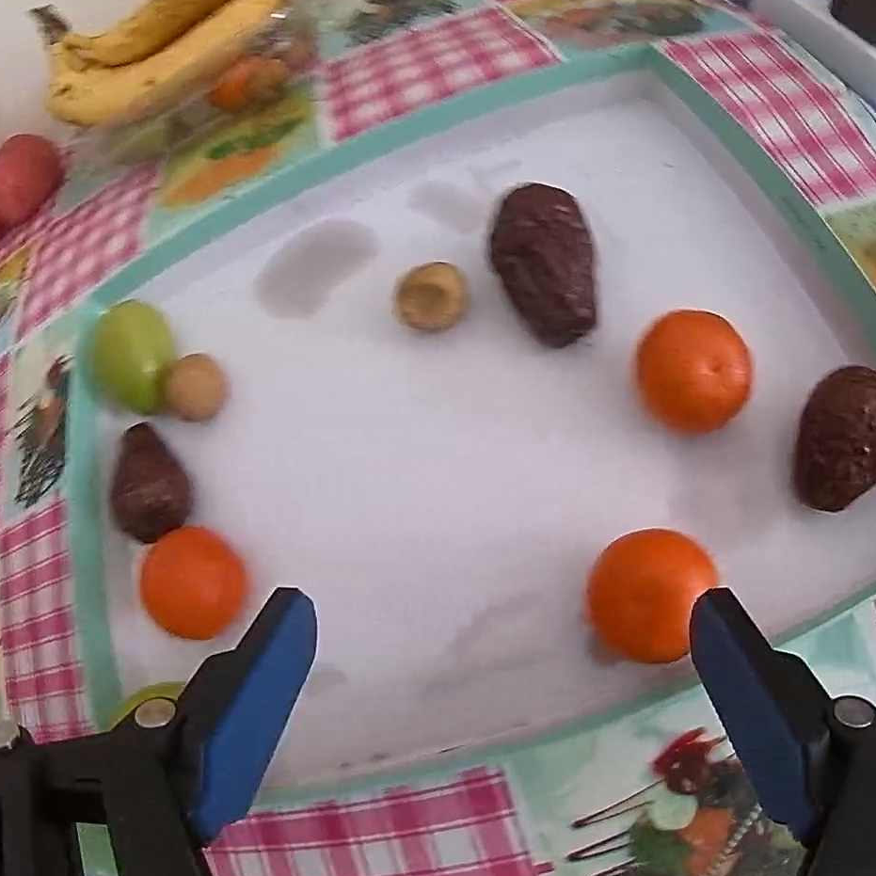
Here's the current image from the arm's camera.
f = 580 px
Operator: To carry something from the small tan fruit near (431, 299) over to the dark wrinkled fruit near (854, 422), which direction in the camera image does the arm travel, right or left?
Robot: Right.
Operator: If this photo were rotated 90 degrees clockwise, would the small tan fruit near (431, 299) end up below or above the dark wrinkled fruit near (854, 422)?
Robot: Above.
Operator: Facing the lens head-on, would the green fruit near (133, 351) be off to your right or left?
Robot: Right.
